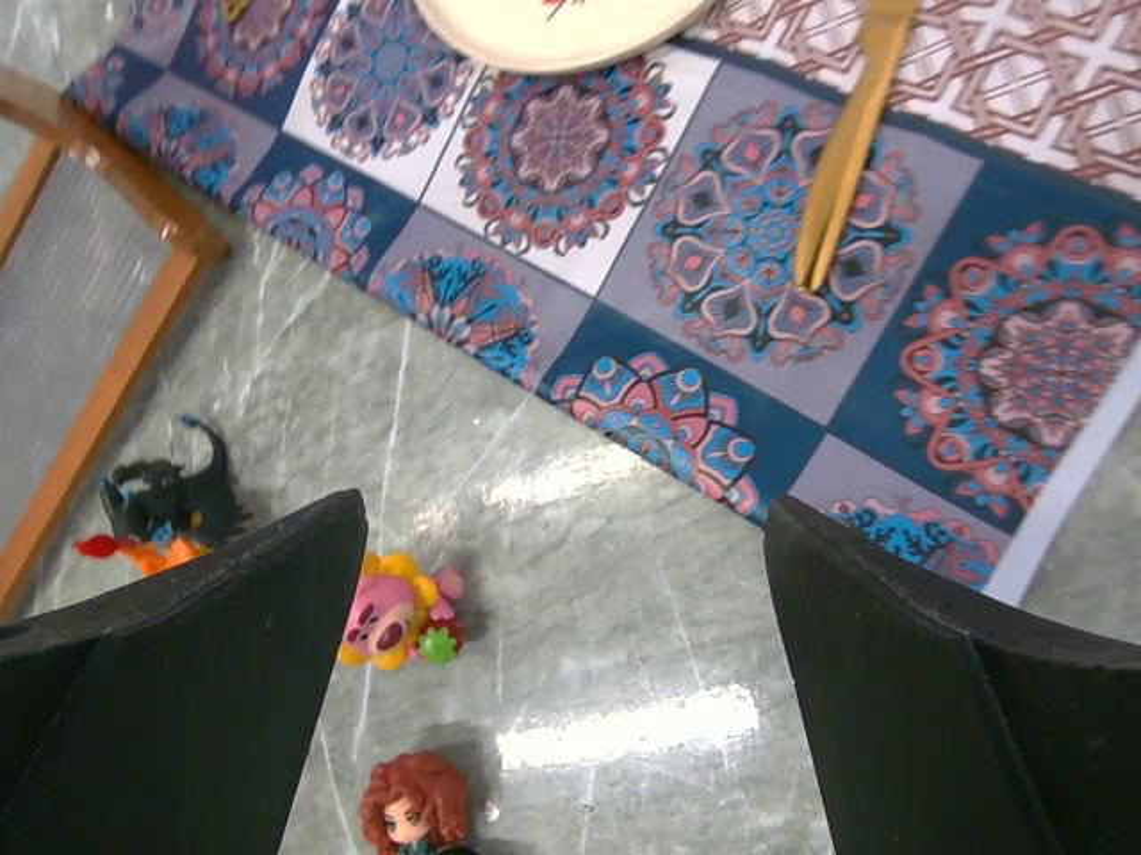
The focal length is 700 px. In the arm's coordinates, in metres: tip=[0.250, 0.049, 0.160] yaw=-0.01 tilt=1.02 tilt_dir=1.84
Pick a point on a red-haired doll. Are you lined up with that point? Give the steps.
Red-haired doll: at (414, 806)
Going straight down, the gripper lands at: (722, 497)
Error right in the picture ≈ -0.131 m
Error up in the picture ≈ -0.134 m
Picture right, in the arm's axes = (cos(yaw), sin(yaw)) = (cos(-0.01), sin(-0.01)) = (1.000, -0.010)
Picture up, in the arm's axes = (-sin(yaw), cos(yaw)) = (0.010, 1.000)
Move = error right · picture right + error up · picture up = -0.131 · (1.000, -0.010) + (-0.134) · (0.010, 1.000) = (-0.132, -0.133) m
Target = tip + move = (0.250, 0.049) + (-0.132, -0.133) = (0.118, -0.084) m
Distance to move = √((-0.132)² + (-0.133)²) = 0.187 m
Lined up (within 0.02 m)? 0.187 ≥ 0.02, so no
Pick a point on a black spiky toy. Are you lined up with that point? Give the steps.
Black spiky toy: at (170, 504)
Going straight down, the gripper lands at: (722, 497)
Error right in the picture ≈ -0.282 m
Error up in the picture ≈ -0.006 m
Picture right, in the arm's axes = (cos(yaw), sin(yaw)) = (cos(-0.01), sin(-0.01)) = (1.000, -0.010)
Picture up, in the arm's axes = (-sin(yaw), cos(yaw)) = (0.010, 1.000)
Move = error right · picture right + error up · picture up = -0.282 · (1.000, -0.010) + (-0.006) · (0.010, 1.000) = (-0.282, -0.003) m
Target = tip + move = (0.250, 0.049) + (-0.282, -0.003) = (-0.032, 0.046) m
Distance to move = √((-0.282)² + (-0.003)²) = 0.282 m
Lined up (within 0.02 m)? 0.282 ≥ 0.02, so no
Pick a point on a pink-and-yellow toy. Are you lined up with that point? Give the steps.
Pink-and-yellow toy: at (393, 615)
Going straight down, the gripper lands at: (722, 497)
Error right in the picture ≈ -0.134 m
Error up in the picture ≈ -0.051 m
Picture right, in the arm's axes = (cos(yaw), sin(yaw)) = (cos(-0.01), sin(-0.01)) = (1.000, -0.010)
Picture up, in the arm's axes = (-sin(yaw), cos(yaw)) = (0.010, 1.000)
Move = error right · picture right + error up · picture up = -0.134 · (1.000, -0.010) + (-0.051) · (0.010, 1.000) = (-0.135, -0.050) m
Target = tip + move = (0.250, 0.049) + (-0.135, -0.050) = (0.115, -0.001) m
Distance to move = √((-0.135)² + (-0.050)²) = 0.144 m
Lined up (within 0.02 m)? 0.144 ≥ 0.02, so no
